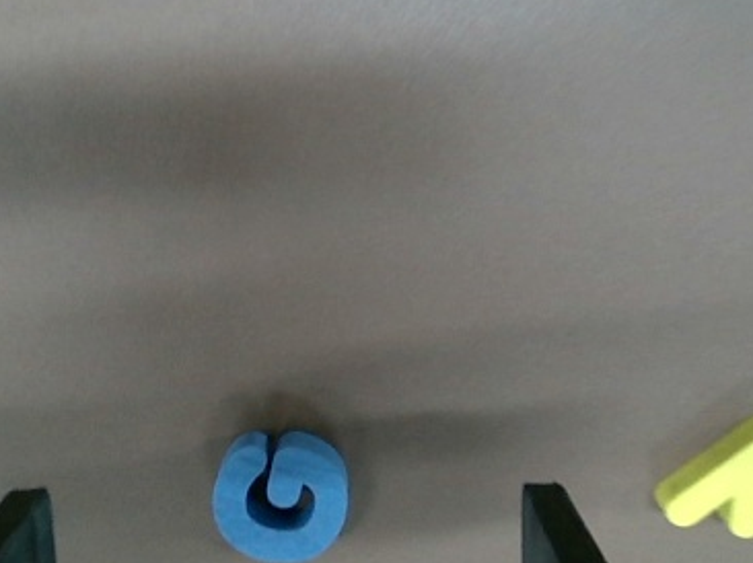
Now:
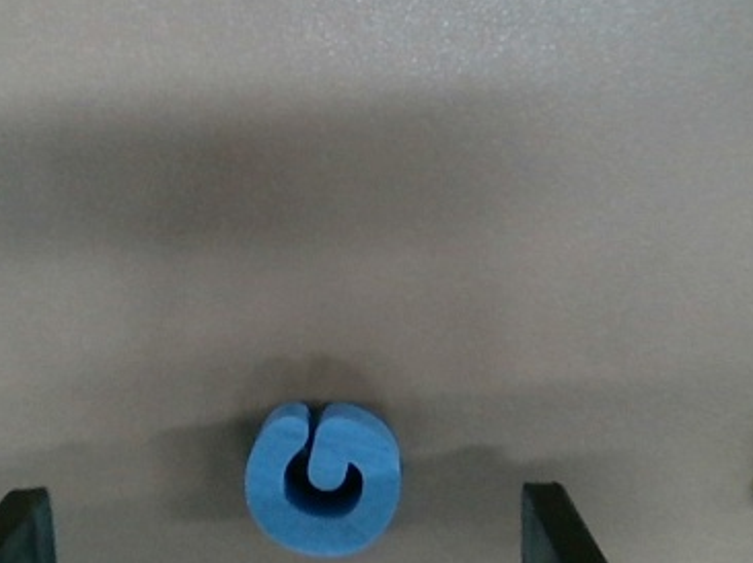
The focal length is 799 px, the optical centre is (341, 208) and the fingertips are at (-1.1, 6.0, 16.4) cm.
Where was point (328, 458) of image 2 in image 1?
[284, 480]
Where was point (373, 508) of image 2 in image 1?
[324, 521]
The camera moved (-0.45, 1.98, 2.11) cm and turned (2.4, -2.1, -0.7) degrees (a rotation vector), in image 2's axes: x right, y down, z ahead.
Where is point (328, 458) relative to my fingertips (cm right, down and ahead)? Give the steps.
Match in image 1: (284, 480)
Lens distortion: small
Corrected for the turn = (284, 480) rotated by (-2.4, 2.1, 0.7) degrees = (309, 517)
Disparity in y = 517 - 458 = 59 px
Pixels from centre = 517 - 208 = 309 px
Depth = (focal length * move down - pixels from centre * move ahead) / disparity = (799 * 1.98 - 309 * 2.11) / 59 = (1582.02 - 651.99) / 59 = 930.03 / 59 = 15.8 cm
Right of the camera = (x - centre x) * depth / focal length = (328 - 341) * 15.8 / 799 = -0.3 cm
Down from the camera = (y - centre y) * depth / focal length = (458 - 208) * 15.8 / 799 = 4.9 cm
Offset = (right, down, depth) - fingertips = (-0.3, 4.9, 15.8) - (-1.1, 6.0, 16.4) = (0.8, -1.1, -0.6) cm
Between the fingers? maybe
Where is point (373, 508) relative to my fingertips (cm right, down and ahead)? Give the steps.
Match in image 1: (324, 521)
Lens distortion: small
Corrected for the turn = (324, 521) rotated by (-2.4, 2.1, 0.7) degrees = (349, 560)
Disparity in y = 560 - 508 = 52 px
Pixels from centre = 560 - 208 = 352 px
Depth = (focal length * move down - pixels from centre * move ahead) / disparity = (799 * 1.98 - 352 * 2.11) / 52 = (1582.02 - 742.72) / 52 = 839.3 / 52 = 16.1 cm
Right of the camera = (x - centre x) * depth / focal length = (373 - 341) * 16.1 / 799 = 0.6 cm
Down from the camera = (y - centre y) * depth / focal length = (508 - 208) * 16.1 / 799 = 6.0 cm
Offset = (right, down, depth) - fingertips = (0.6, 6.0, 16.1) - (-1.1, 6.0, 16.4) = (1.7, 0.0, -0.3) cm
Between the fingers? yes
